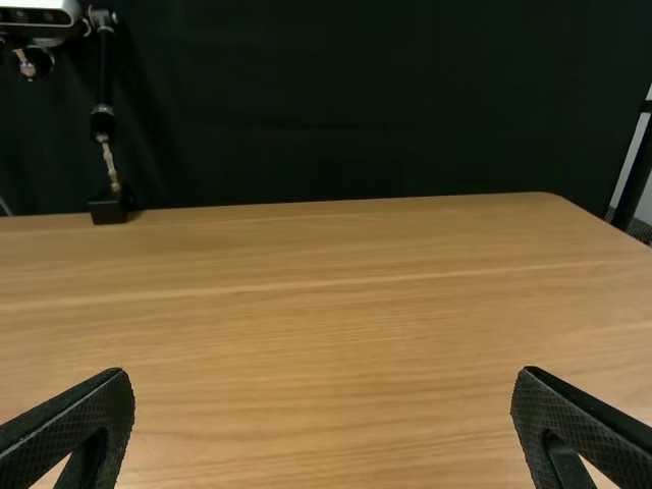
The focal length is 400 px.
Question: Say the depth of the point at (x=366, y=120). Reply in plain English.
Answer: The z-distance from the camera to the point at (x=366, y=120) is 68.7 cm.

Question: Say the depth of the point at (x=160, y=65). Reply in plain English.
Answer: The z-distance from the camera to the point at (x=160, y=65) is 62.6 cm.

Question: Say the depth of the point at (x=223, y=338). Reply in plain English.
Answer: The z-distance from the camera to the point at (x=223, y=338) is 35.2 cm.

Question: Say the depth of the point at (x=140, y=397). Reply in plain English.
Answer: The z-distance from the camera to the point at (x=140, y=397) is 29.6 cm.

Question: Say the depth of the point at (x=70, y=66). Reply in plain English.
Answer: The z-distance from the camera to the point at (x=70, y=66) is 59.2 cm.

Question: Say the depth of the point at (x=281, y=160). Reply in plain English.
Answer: The z-distance from the camera to the point at (x=281, y=160) is 70.9 cm.

